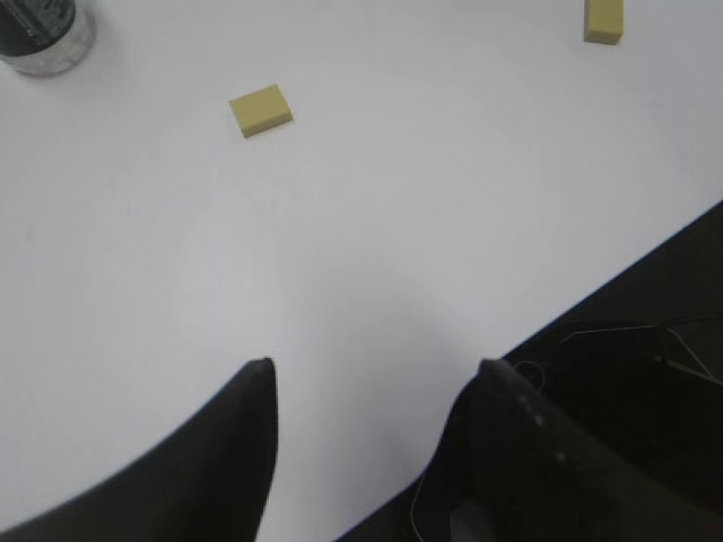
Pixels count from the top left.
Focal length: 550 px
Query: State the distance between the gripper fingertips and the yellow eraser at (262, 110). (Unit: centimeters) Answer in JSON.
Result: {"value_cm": 25.3}
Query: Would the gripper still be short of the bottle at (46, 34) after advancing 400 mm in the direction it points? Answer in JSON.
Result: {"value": false}
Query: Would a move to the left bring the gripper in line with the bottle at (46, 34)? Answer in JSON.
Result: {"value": true}
